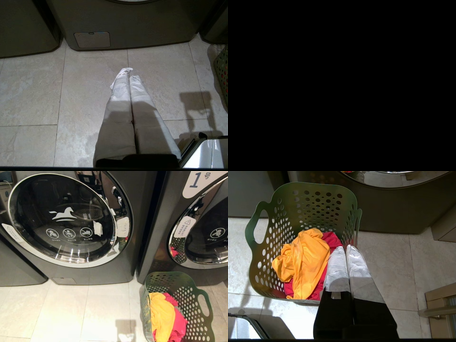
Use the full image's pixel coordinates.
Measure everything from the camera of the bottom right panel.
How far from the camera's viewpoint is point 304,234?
585mm

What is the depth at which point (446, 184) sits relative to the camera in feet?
1.778

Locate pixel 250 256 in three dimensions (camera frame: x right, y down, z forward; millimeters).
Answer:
(-435, -2, 699)

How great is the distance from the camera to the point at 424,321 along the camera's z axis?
0.675 meters

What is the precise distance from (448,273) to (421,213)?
34.9cm

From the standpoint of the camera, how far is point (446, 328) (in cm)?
58.6

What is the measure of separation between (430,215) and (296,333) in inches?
29.62

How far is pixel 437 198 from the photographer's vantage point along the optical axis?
598 millimetres

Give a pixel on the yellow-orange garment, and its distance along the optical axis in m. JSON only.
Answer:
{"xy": [305, 261], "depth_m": 0.549}

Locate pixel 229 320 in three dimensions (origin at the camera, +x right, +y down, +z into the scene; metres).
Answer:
(-0.288, 0.163, 0.369)

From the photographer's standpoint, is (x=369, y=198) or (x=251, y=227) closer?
(x=251, y=227)

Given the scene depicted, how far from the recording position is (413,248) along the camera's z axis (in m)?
0.814

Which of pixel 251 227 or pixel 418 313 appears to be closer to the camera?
pixel 251 227

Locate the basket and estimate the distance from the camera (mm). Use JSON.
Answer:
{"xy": [312, 201], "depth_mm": 577}

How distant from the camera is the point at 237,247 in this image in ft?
2.326

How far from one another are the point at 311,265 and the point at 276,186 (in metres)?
0.367

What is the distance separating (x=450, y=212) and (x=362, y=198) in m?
0.443

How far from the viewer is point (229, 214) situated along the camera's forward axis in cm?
73.4
